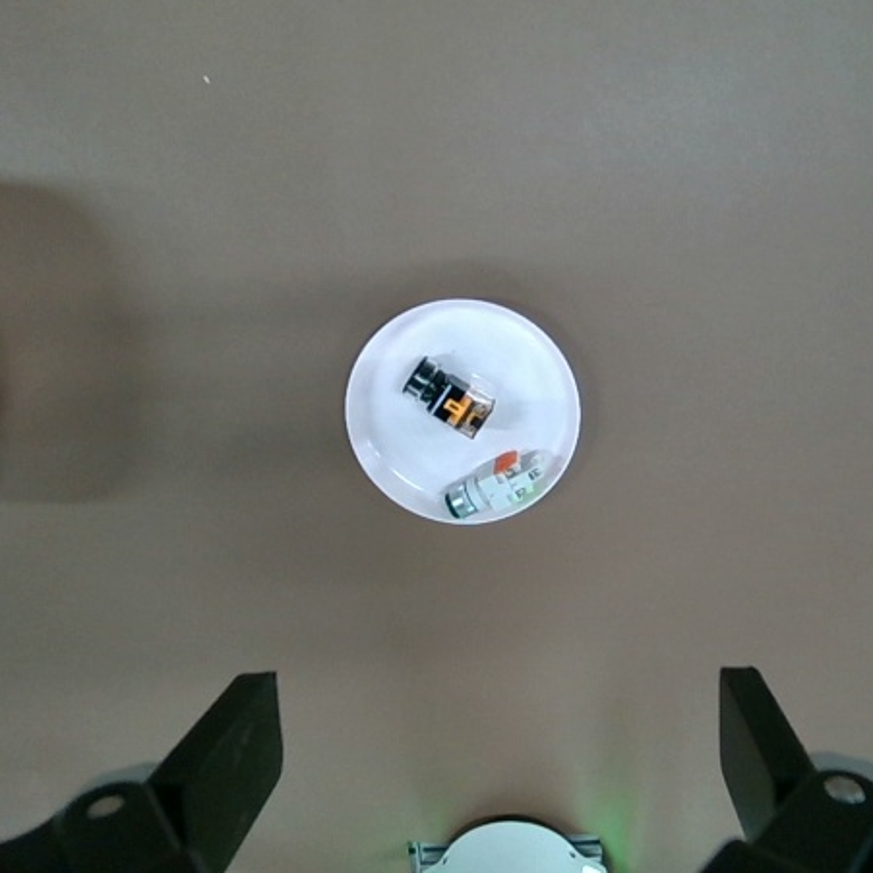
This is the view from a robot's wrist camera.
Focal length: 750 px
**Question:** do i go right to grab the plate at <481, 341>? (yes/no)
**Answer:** no

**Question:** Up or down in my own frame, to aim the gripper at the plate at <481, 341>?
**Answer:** up

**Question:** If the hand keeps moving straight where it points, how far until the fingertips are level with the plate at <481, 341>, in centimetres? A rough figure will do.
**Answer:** roughly 43 cm

